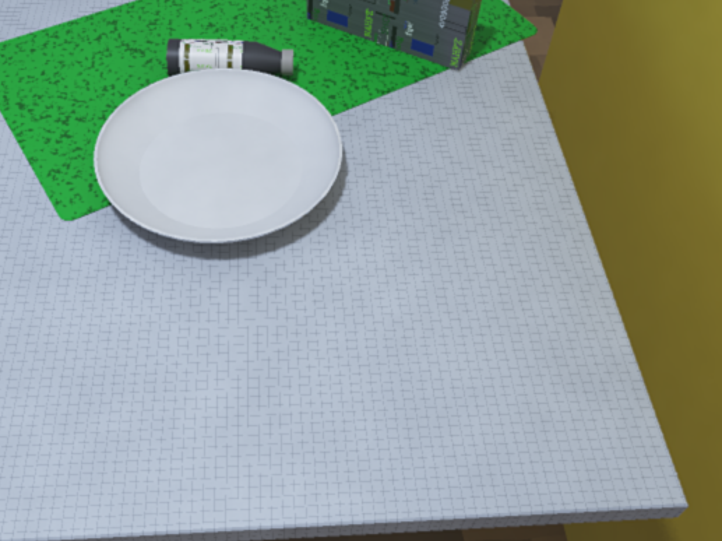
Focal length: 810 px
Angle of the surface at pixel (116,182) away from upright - 55 deg
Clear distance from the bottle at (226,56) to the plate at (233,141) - 0.6 centimetres
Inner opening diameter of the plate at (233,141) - 25.4 centimetres
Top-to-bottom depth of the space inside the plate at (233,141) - 3.0 centimetres
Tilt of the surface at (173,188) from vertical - 90 deg
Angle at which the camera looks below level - 52 deg
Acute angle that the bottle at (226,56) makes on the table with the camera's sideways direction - 1 deg
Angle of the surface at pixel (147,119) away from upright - 59 deg
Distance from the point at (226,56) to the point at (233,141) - 11.0 centimetres
